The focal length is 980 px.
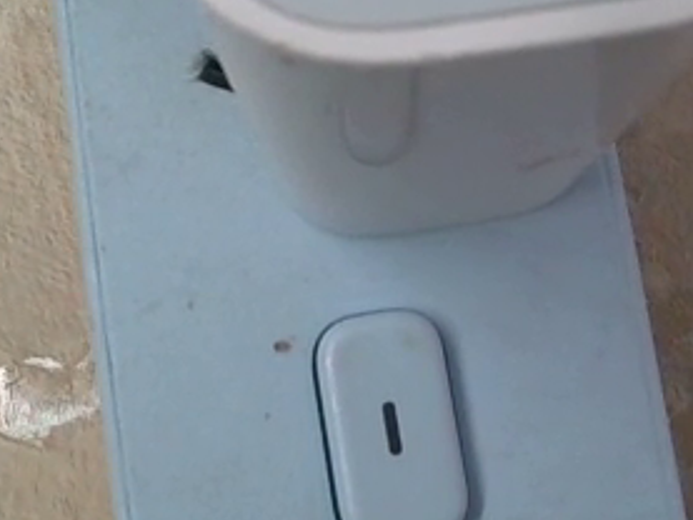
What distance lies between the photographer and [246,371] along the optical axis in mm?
77

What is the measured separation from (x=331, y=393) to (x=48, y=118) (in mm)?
54

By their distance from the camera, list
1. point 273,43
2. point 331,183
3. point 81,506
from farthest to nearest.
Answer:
point 81,506, point 331,183, point 273,43

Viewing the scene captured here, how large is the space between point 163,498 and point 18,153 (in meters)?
0.050

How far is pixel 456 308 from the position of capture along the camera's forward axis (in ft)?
0.253

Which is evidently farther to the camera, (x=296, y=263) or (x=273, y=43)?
(x=296, y=263)

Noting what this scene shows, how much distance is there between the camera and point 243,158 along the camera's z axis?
79mm

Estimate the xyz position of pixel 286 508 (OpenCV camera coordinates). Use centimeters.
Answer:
(-0.5, 1.9, 7.6)

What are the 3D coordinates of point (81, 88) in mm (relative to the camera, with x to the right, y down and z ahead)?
(-21, -14, 81)

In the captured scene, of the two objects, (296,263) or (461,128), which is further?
(296,263)

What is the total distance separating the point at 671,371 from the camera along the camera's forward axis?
0.103 m

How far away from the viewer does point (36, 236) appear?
109 mm

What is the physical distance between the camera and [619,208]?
0.078 metres

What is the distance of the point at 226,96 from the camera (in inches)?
3.13

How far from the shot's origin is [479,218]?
0.075 meters

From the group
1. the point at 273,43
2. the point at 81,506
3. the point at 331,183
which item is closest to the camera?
the point at 273,43

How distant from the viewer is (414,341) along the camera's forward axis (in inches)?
2.99

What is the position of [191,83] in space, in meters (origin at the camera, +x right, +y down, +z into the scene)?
(-0.012, -0.014, 0.080)

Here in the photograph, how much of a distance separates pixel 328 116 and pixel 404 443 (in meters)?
0.036

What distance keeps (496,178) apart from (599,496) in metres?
0.029

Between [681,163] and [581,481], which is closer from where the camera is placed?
[581,481]

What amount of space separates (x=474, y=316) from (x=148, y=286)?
2.6 cm
